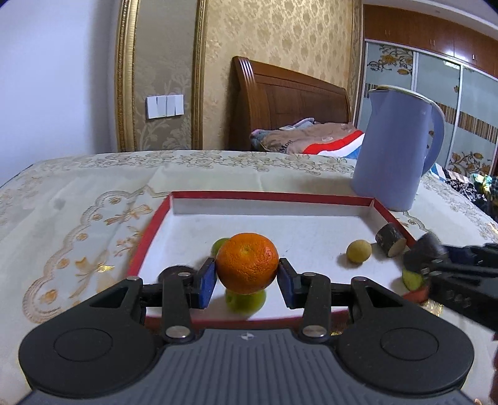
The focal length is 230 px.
The direction the blue jug seen at (395, 156) must move sideways to be horizontally centred in the image is left.
Relative to the blue jug seen at (395, 156), the orange seen at (248, 258) in camera depth is closer.
Camera depth of the green tomato seen at (241, 304) relative to the blue jug seen at (395, 156): closer.
The green tomato seen at (241, 304) is placed, relative to the blue jug seen at (395, 156), to the left in this shot.
Carrying the orange seen at (248, 258) to the blue jug seen at (395, 156) means a horizontal move to the right in the frame.
The answer for where the blue jug seen at (395, 156) is vertically in the image relative to the green tomato seen at (241, 304) is up.
Vertical direction in the photo, the orange seen at (248, 258) to the blue jug seen at (395, 156): up.
